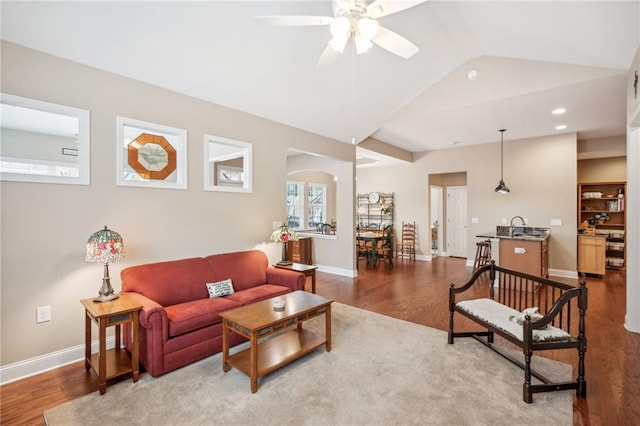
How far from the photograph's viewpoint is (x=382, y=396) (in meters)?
2.26

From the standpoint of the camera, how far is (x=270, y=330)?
8.11 feet

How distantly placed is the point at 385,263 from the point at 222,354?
18.3 ft

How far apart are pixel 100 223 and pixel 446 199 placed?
853 cm

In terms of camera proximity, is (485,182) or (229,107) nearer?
(229,107)

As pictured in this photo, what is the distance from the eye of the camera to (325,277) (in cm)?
615

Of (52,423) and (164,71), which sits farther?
(164,71)

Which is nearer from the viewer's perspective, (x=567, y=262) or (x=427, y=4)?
(x=427, y=4)

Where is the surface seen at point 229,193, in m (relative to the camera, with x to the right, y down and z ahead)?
(-1.23, -0.27, 4.10)

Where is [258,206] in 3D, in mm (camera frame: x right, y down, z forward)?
(-913, -96, 4469)

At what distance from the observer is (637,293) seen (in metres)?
3.38

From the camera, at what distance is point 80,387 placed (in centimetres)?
240

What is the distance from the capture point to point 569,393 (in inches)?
90.0

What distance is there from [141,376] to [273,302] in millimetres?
1233

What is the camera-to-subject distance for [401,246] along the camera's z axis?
8594mm

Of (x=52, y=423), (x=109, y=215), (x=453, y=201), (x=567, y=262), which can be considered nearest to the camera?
(x=52, y=423)

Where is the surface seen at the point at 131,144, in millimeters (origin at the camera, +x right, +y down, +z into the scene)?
(-2083, -757, 3328)

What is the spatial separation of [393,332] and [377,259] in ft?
15.0

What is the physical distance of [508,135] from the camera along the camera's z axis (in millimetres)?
6504

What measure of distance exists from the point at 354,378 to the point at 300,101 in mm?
3602

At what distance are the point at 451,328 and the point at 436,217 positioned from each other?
6686mm

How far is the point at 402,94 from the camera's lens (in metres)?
4.88

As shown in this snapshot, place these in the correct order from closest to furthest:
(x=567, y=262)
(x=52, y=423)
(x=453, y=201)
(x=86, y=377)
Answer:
1. (x=52, y=423)
2. (x=86, y=377)
3. (x=567, y=262)
4. (x=453, y=201)
